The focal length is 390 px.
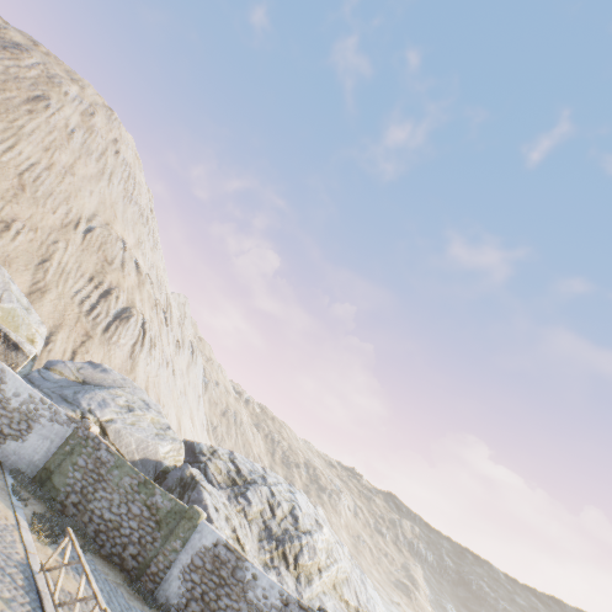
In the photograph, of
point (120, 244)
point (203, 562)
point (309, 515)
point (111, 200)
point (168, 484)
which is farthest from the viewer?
point (111, 200)

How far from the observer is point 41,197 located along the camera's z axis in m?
47.1

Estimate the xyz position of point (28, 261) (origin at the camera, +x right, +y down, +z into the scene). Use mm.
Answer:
(-29554, -4705, 39608)

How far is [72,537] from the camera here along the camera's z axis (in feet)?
35.1

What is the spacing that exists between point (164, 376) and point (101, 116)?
54394 mm

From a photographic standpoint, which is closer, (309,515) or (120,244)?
(309,515)

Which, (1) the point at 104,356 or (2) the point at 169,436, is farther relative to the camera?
(1) the point at 104,356

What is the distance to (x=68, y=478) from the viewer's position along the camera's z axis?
15820 mm

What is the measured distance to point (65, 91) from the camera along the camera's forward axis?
6374 centimetres

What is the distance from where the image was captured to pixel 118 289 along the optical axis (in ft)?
165

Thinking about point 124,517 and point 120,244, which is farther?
point 120,244

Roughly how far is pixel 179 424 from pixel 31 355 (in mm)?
38092

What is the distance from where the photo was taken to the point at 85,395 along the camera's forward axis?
64.7ft

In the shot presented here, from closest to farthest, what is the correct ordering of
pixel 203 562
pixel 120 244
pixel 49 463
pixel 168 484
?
pixel 203 562, pixel 49 463, pixel 168 484, pixel 120 244

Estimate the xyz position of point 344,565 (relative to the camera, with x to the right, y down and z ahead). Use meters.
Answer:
(2.37, 17.18, 26.47)

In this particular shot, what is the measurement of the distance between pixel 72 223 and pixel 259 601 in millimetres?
51690

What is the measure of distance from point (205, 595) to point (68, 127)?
69171mm

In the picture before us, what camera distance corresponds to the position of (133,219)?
2895 inches

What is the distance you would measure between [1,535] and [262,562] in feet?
40.3

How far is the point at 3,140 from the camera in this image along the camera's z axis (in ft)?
148

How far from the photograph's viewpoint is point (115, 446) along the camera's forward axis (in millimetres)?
18473

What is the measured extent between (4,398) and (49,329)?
23082 millimetres

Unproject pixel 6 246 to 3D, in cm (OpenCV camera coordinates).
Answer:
(-3061, -602, 3782)
